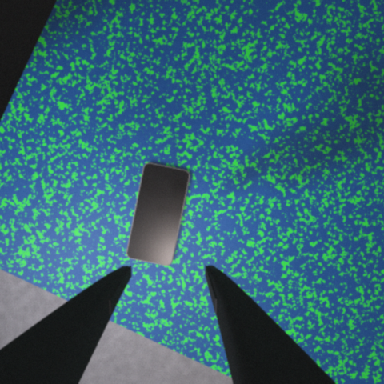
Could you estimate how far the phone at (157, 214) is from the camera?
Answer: 27.3 cm.
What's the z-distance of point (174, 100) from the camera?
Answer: 27.8 cm.
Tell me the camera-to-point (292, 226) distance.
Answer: 29.7 cm.
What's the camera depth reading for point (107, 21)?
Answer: 26.8 cm.
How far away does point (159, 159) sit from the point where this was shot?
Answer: 27.9 cm.
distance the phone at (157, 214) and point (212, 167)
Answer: 11.0 cm.
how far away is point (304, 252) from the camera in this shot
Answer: 30.0 cm.
